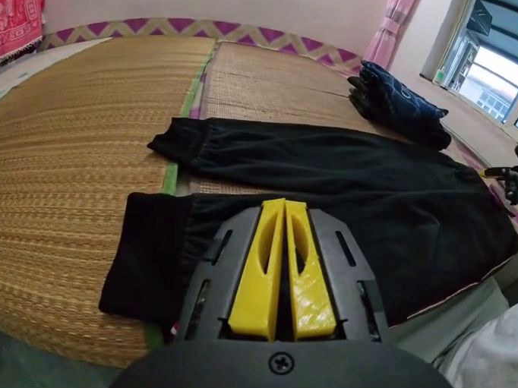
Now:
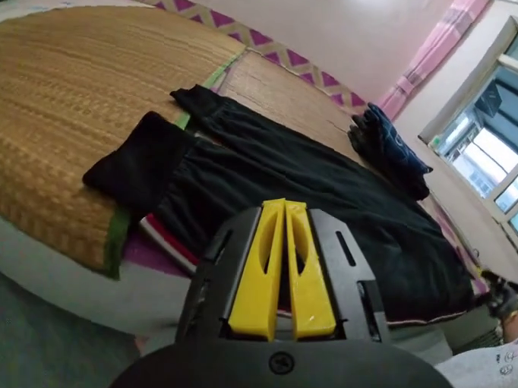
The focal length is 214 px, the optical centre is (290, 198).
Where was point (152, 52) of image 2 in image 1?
[118, 97]
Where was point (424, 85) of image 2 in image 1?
[410, 20]
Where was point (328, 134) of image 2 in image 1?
[329, 108]
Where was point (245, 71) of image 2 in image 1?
[222, 70]
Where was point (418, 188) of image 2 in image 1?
[438, 137]
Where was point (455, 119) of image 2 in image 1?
[452, 47]
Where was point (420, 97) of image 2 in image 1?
[409, 33]
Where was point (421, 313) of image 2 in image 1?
[472, 277]
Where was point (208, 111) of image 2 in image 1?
[195, 150]
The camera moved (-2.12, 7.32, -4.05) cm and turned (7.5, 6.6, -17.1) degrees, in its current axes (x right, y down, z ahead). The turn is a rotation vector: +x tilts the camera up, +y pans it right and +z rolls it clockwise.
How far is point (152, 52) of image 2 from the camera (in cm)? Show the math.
Same point in image 1: (118, 97)
Lens distortion: too large to triangulate
Depth ≈ 46.4 cm
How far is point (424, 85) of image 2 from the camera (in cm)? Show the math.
Same point in image 1: (410, 20)
Lens distortion: too large to triangulate
Depth ≈ 191.1 cm
